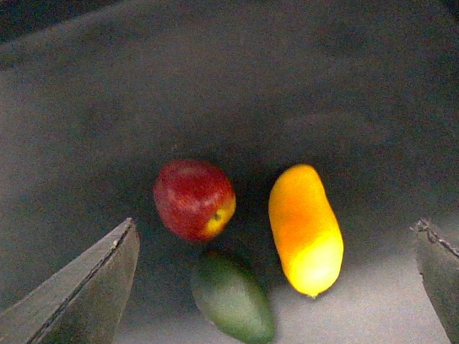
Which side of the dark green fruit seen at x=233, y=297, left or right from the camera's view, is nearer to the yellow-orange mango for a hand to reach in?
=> Right.
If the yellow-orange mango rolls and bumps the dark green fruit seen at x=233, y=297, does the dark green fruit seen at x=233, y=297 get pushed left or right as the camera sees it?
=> Left.
